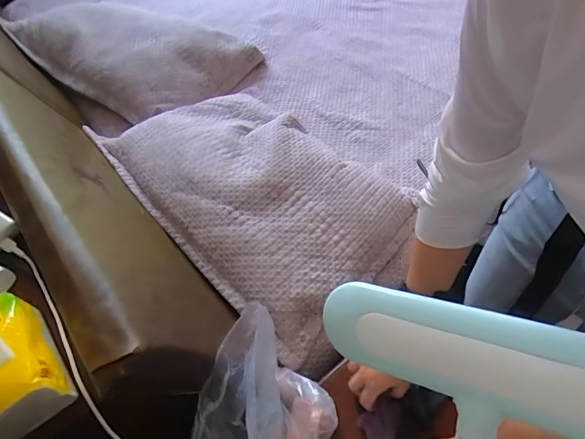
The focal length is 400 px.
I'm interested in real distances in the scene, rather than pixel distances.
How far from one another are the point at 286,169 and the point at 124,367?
494 mm

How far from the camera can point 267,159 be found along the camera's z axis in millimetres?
796

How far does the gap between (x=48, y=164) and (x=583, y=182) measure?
637 mm

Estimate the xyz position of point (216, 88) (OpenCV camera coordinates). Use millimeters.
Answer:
(-211, -365, 1109)

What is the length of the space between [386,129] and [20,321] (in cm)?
87.7

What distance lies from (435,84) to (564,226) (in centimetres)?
77.3

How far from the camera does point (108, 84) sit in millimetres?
1022

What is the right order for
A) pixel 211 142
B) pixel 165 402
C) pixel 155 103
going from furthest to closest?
pixel 155 103, pixel 211 142, pixel 165 402

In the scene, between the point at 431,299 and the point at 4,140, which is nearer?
the point at 431,299

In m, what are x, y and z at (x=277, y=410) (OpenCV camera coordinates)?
(-0.020, 0.254, 0.527)

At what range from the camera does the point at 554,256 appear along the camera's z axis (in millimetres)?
445

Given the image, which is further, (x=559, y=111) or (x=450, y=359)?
(x=450, y=359)

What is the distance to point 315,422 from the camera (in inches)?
21.89

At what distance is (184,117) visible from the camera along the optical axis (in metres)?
0.922

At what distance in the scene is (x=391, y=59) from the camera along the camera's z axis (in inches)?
46.26

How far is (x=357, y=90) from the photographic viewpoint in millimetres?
1121

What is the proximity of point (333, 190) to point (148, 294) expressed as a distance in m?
0.420

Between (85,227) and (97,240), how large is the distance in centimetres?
2.7

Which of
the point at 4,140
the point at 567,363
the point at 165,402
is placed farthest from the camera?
the point at 4,140

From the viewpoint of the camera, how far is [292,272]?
706 mm

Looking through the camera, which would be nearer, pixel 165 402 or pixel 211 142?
pixel 165 402

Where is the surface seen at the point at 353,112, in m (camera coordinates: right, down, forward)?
(0.165, -0.289, 1.069)

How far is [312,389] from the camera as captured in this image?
0.578 m
